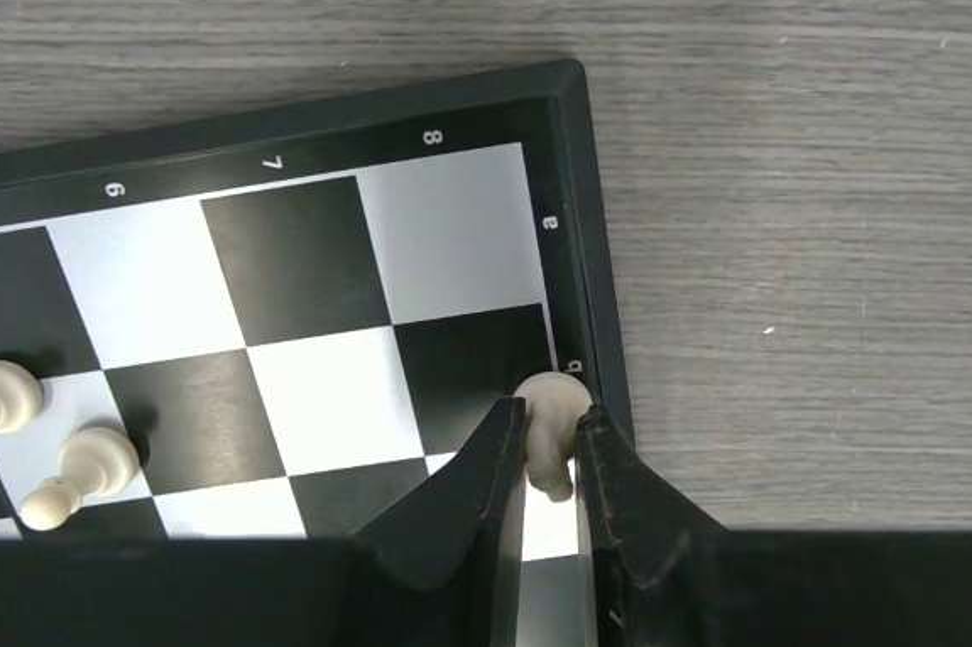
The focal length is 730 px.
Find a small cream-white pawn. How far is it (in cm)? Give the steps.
Position in the image: (553, 392)
Edges: (548, 372), (568, 497)
Size in pixels = √((568 − 548)² + (497 − 372)²) = 127 px
Real size ≈ 2.6 cm
Distance = focal length × real size / size in pixels = 730 × 2.6 / 127 = 14.9 cm
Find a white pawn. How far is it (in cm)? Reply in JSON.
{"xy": [95, 453], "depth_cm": 15.3}
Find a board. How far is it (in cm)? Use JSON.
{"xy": [274, 282], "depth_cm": 14.9}
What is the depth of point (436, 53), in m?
0.150
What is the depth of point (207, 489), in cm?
16.4
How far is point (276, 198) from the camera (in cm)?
14.3
